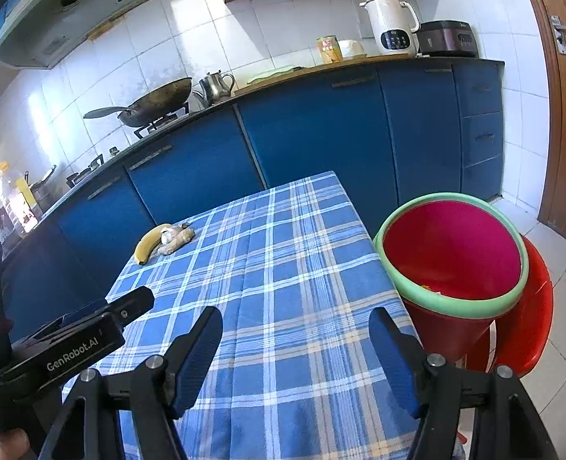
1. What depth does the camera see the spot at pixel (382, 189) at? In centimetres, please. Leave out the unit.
88
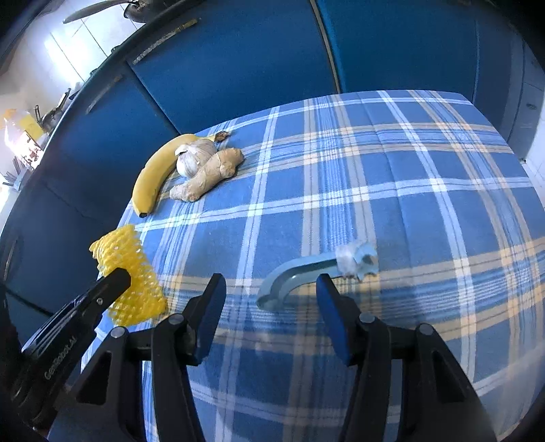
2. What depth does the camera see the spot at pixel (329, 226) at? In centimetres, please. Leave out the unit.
14
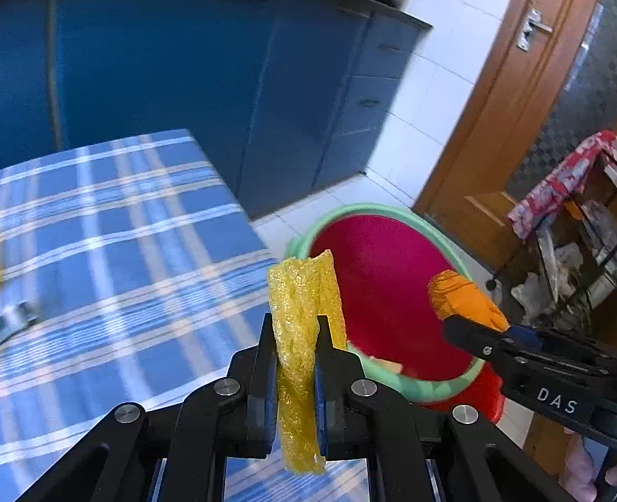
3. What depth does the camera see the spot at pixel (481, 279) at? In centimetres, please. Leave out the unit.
124
